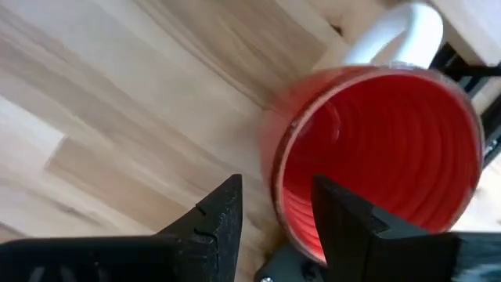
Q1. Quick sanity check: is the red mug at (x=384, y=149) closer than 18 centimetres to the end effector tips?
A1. Yes

